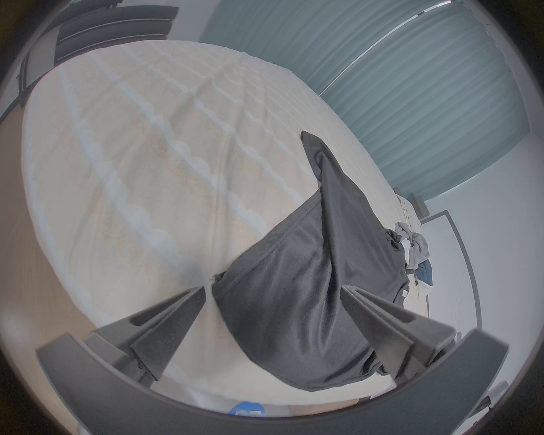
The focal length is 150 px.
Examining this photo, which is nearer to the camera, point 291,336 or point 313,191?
point 291,336

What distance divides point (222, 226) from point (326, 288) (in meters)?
0.130

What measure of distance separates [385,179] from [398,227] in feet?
2.405

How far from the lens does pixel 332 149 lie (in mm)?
383

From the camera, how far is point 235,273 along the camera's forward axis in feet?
0.355

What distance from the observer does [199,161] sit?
13.3 centimetres

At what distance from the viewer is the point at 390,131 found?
1.031 m

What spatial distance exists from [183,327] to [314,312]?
0.397ft

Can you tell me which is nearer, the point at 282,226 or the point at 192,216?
the point at 192,216

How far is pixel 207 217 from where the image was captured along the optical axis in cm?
11.8

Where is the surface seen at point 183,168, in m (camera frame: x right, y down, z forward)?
(-0.081, -0.046, 0.121)

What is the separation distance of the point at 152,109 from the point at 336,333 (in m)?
0.344

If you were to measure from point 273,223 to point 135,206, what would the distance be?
4.99 inches

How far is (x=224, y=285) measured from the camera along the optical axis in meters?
0.101

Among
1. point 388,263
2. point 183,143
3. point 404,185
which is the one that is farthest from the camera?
point 404,185

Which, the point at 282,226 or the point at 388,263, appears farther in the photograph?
the point at 388,263

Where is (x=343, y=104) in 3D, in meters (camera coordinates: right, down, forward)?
(0.673, -1.047, 1.078)

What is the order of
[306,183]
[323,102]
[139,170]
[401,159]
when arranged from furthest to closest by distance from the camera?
[401,159]
[323,102]
[306,183]
[139,170]

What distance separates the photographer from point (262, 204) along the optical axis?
0.517 ft

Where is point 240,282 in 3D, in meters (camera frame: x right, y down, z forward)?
(-0.024, 0.051, 0.108)

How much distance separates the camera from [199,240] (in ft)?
0.353

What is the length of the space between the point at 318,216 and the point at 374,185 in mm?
556

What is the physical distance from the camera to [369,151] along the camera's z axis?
1258 mm
